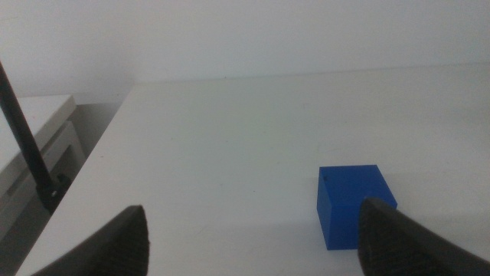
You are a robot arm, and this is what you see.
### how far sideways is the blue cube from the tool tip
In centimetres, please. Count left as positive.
-8.4

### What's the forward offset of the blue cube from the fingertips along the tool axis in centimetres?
15.8

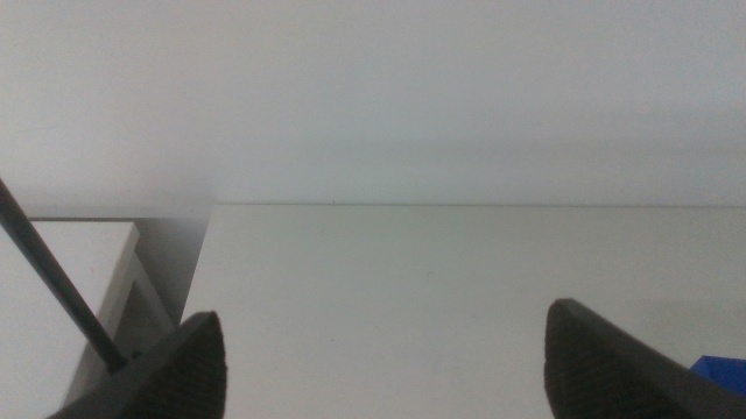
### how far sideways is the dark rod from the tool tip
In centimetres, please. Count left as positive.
29.0

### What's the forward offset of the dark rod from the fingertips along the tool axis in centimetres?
29.4

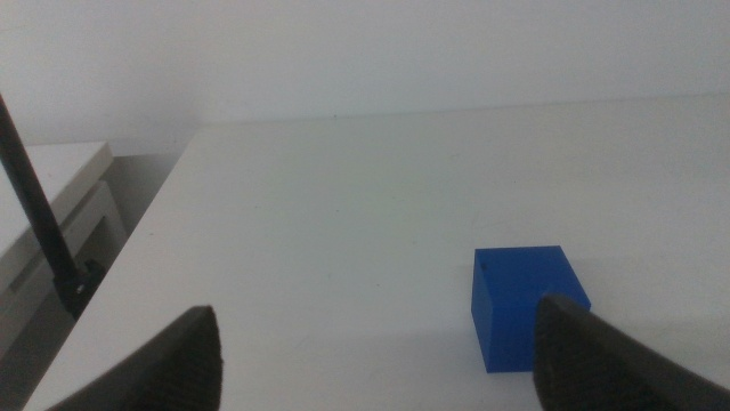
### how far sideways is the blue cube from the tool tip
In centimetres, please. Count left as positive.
-8.4

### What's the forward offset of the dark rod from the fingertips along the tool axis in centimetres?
29.5

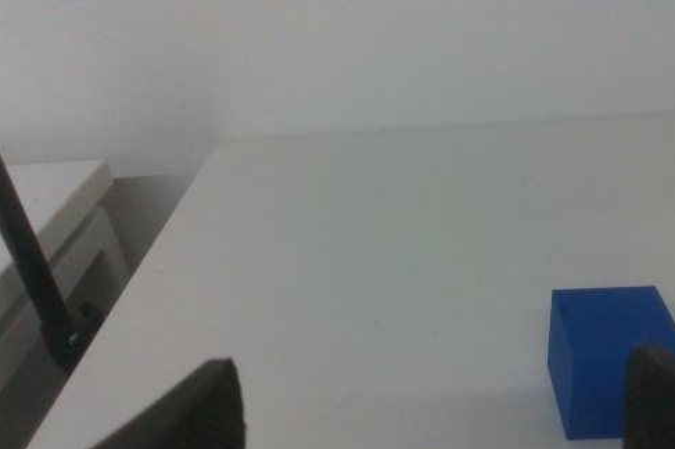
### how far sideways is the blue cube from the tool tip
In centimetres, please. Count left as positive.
-8.5

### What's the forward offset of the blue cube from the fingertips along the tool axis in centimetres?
15.8

